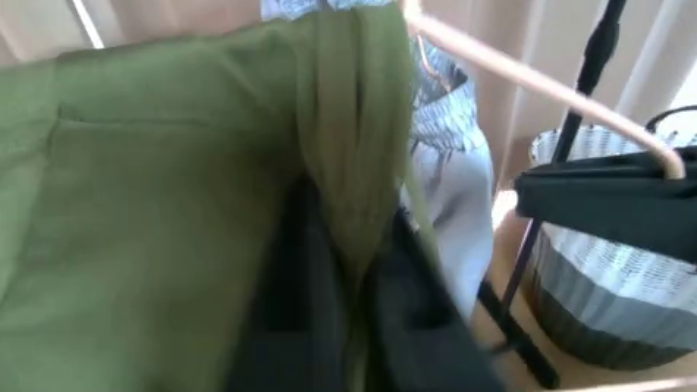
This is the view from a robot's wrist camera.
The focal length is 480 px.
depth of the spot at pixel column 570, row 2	92.3 cm
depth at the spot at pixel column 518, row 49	95.8 cm
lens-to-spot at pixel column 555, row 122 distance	117.2 cm
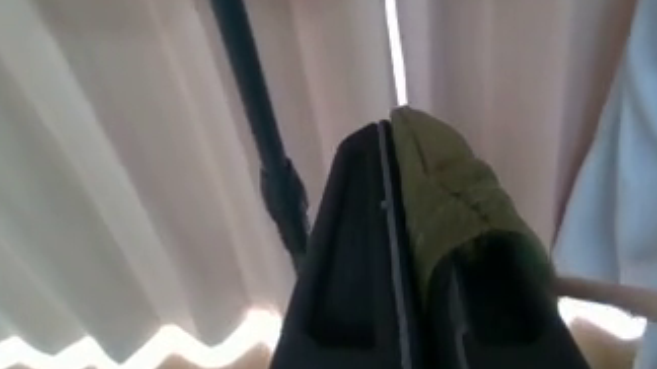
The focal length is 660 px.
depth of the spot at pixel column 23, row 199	91.7 cm
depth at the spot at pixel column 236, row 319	126.4 cm
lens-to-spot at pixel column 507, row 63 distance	73.3 cm
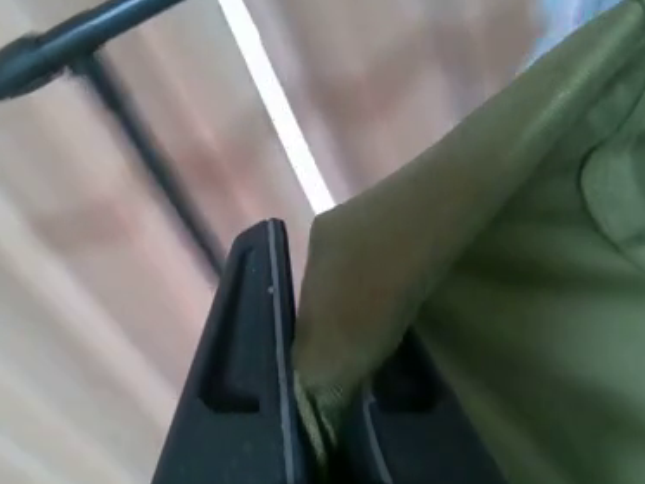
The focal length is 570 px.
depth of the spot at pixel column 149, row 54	61.1 cm
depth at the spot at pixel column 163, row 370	95.9 cm
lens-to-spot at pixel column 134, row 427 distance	102.8 cm
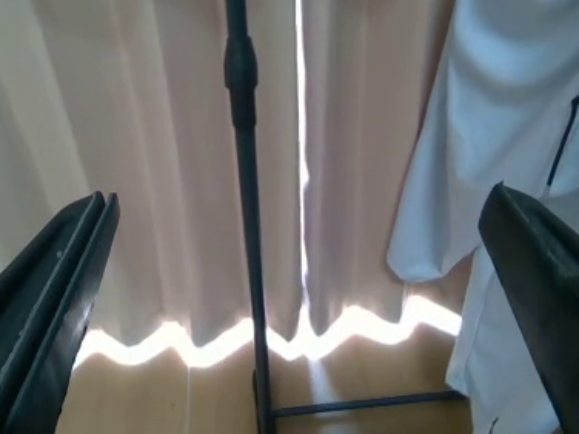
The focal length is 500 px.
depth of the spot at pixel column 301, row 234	88.3 cm
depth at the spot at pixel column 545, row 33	53.4 cm
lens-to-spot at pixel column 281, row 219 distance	85.2 cm
